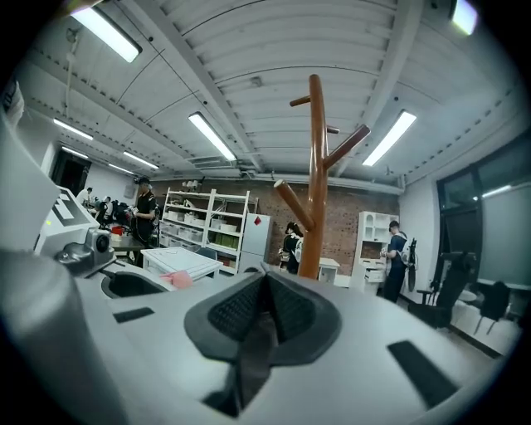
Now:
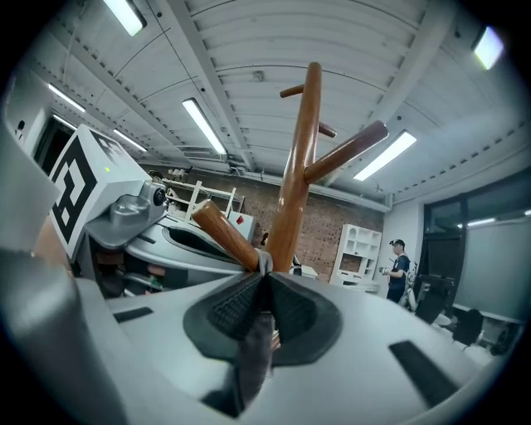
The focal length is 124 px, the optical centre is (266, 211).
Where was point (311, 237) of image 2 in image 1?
[329, 229]
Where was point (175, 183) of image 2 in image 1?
[190, 194]
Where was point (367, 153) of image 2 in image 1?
[372, 138]
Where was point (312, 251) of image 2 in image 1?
[331, 242]
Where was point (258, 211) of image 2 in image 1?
[273, 210]
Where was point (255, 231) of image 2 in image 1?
[273, 230]
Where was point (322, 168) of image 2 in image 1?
[334, 156]
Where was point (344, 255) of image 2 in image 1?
[364, 243]
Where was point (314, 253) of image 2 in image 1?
[334, 245]
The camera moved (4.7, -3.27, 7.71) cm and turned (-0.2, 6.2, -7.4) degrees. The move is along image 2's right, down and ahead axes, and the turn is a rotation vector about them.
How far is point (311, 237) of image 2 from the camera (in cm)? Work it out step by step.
In image 1: (329, 229)
Lens distortion: small
With the camera's turn undone = (329, 229) rotated by (0.2, -6.2, 7.4) degrees = (310, 235)
Shift in y = 235 − 237 = -2 px, too small to triangulate
Estimated depth ≈ 274.0 cm
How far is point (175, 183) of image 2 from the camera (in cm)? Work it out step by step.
In image 1: (190, 194)
Lens distortion: too large to triangulate
Estimated depth ≈ 272.5 cm
